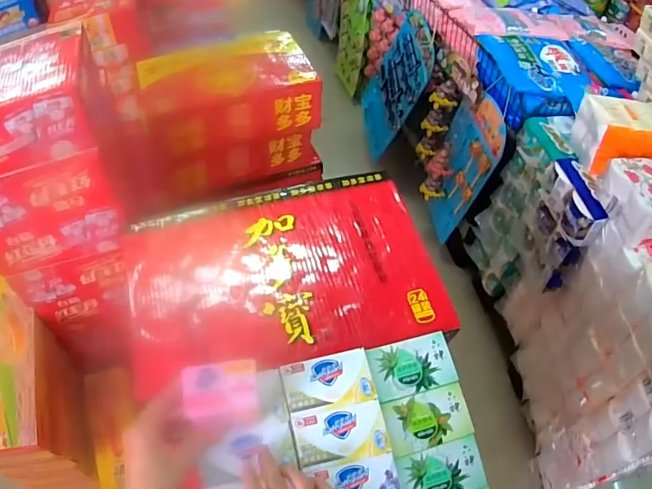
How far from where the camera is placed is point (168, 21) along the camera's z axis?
1422mm

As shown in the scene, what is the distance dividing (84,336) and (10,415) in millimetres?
276

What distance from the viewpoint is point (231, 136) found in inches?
34.45

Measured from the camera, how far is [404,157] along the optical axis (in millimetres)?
1986

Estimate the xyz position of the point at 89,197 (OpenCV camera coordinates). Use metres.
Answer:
(-0.364, -0.079, 0.687)

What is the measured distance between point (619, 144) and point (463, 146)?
0.722m

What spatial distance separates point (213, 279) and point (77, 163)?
27.2 cm

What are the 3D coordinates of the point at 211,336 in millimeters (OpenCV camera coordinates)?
(-138, 112, 563)

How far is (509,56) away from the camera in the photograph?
4.512ft

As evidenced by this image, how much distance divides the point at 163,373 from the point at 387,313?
28.4 centimetres

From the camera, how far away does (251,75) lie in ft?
2.824

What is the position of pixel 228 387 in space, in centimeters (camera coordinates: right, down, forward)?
(-9.1, 13.8, 44.2)

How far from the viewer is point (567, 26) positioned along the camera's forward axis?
1522 mm

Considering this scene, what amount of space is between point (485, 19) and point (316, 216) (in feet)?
3.981

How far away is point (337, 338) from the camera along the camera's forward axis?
56.3 centimetres

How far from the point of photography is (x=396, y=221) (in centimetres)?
67.8

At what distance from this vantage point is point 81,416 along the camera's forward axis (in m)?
0.994
